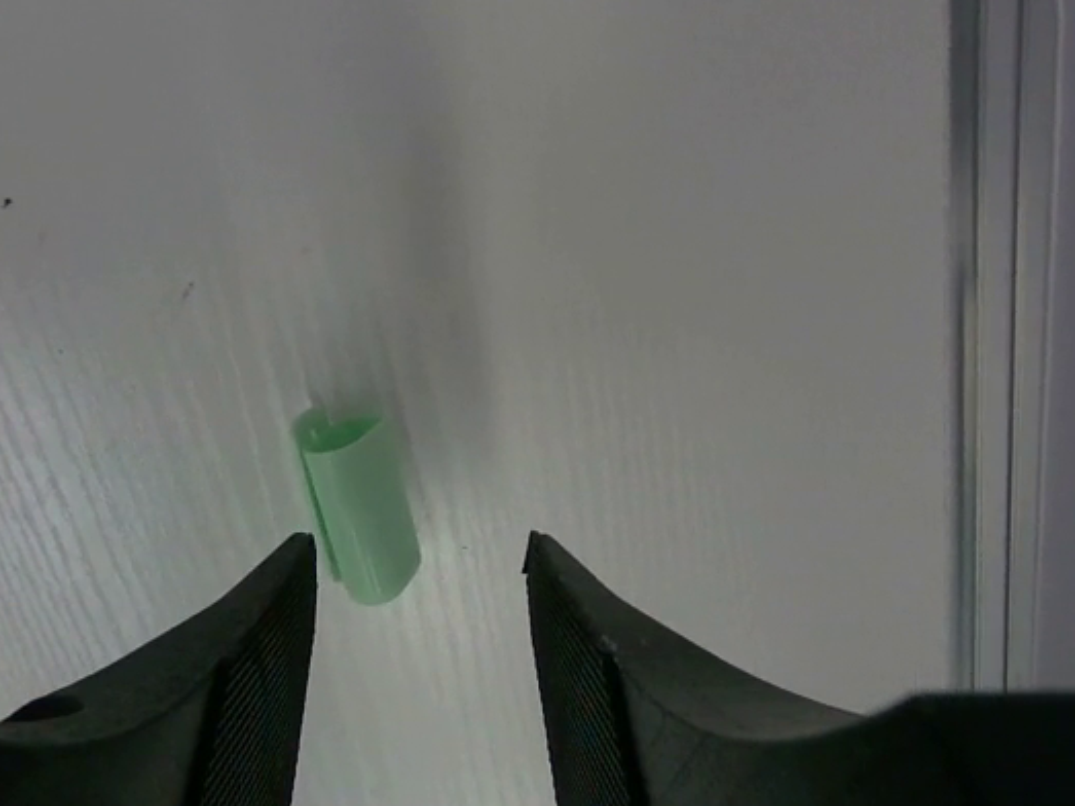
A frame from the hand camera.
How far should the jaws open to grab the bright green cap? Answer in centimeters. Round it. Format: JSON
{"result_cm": 2}
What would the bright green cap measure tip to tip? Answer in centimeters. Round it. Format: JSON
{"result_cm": 4}
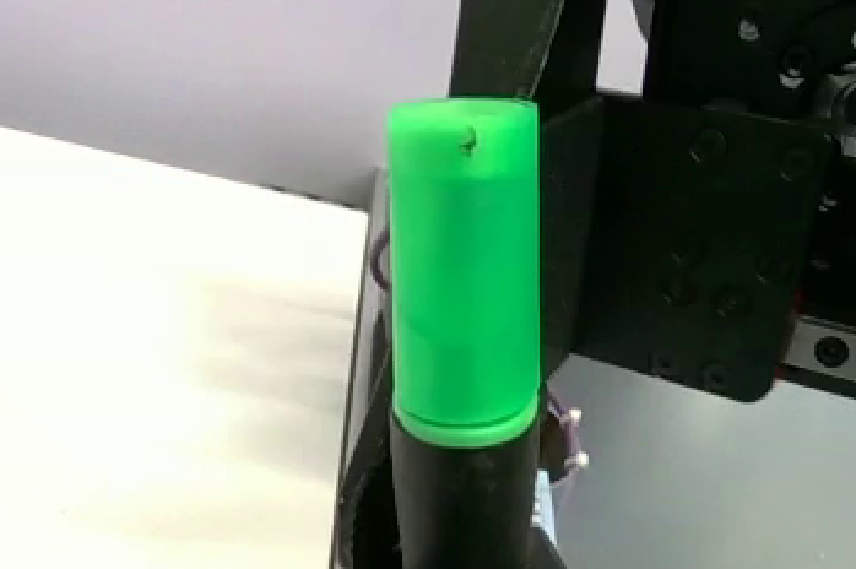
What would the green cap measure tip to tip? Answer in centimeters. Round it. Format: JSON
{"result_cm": 3}
